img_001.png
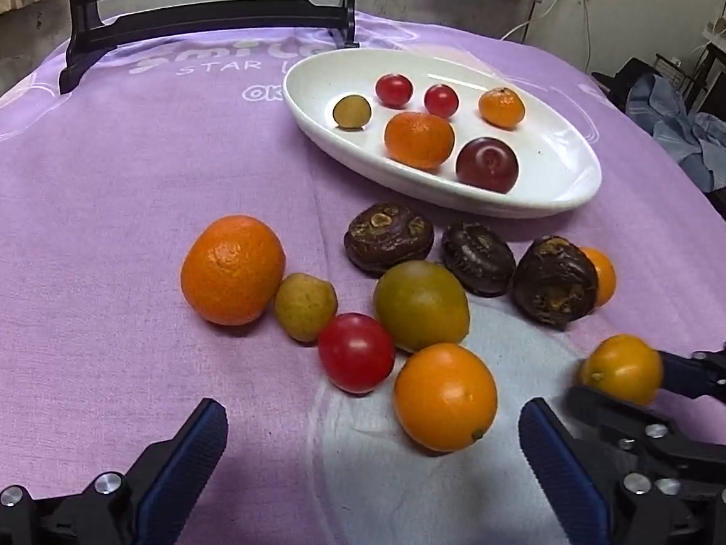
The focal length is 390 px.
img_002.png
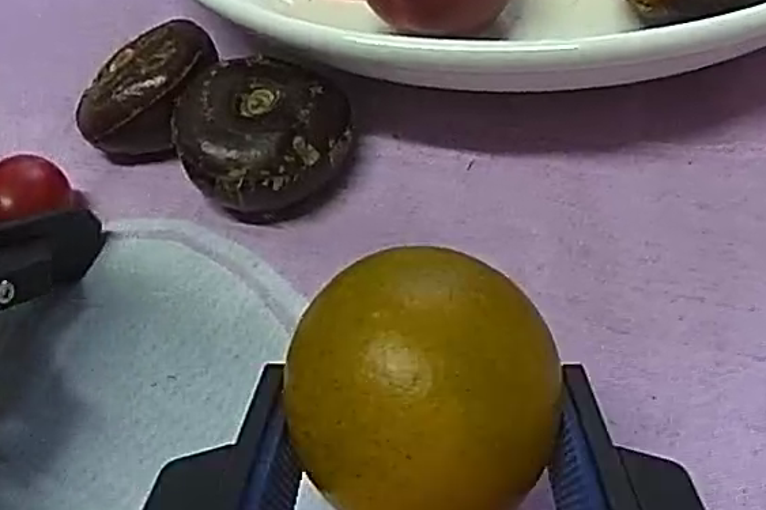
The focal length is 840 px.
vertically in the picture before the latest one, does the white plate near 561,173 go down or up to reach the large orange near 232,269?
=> down
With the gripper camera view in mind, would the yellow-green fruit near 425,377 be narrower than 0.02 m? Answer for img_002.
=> no
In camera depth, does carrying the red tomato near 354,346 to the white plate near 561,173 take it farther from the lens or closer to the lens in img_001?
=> farther
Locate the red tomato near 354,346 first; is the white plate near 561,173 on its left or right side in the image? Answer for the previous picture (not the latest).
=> right
